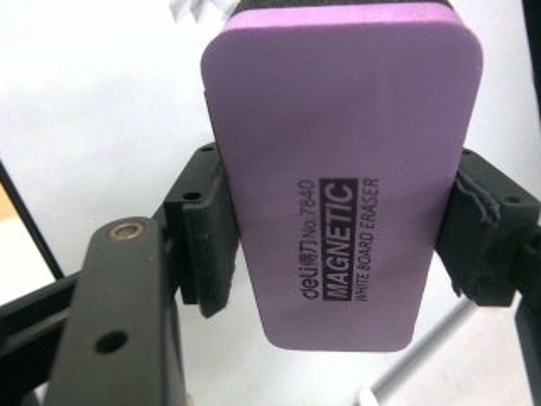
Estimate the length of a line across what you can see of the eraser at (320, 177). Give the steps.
Actual span: about 5.6 cm
Edge pixels: (229, 179), (455, 175)
Span in pixels = sqrt((455 - 229)^2 + (179 - 175)^2) = 226 px
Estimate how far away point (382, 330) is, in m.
0.124
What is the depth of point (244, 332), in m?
0.190
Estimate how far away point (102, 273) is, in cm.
6.5
